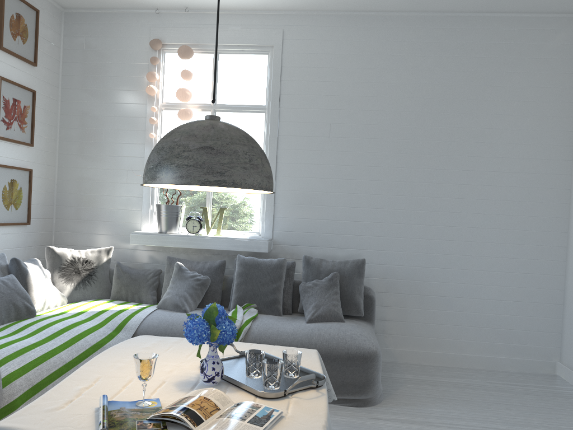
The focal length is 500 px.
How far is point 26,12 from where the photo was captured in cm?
494

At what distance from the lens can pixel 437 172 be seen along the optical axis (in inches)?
205

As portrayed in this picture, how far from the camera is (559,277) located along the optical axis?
5.11m

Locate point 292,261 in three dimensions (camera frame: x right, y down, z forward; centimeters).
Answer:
(7, 38, 504)

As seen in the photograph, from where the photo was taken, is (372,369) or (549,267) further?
(549,267)

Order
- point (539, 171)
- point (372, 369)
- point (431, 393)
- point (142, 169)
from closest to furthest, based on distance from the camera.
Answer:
point (372, 369)
point (431, 393)
point (539, 171)
point (142, 169)

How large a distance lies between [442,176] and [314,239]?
1508 mm

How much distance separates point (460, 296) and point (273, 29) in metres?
3.47

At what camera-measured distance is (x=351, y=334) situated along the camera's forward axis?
4.18 m

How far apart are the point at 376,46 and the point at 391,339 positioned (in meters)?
3.12

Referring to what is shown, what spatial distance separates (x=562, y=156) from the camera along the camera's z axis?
16.7 ft

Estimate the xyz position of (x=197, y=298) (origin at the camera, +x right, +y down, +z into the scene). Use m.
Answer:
(-0.85, 0.71, 4.75)

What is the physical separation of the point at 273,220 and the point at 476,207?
2143 millimetres

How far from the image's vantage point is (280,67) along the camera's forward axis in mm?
5360

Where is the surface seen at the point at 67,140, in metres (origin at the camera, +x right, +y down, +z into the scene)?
(-2.49, -0.95, 5.63)

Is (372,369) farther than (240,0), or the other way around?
(240,0)

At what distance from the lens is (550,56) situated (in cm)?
509

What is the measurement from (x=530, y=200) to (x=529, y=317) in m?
1.21

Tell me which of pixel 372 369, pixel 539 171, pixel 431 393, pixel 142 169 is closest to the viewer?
pixel 372 369

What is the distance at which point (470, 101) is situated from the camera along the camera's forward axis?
204 inches

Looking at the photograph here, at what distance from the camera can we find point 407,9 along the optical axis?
513 cm

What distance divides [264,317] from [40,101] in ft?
10.9

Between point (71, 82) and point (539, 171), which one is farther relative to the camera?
point (71, 82)
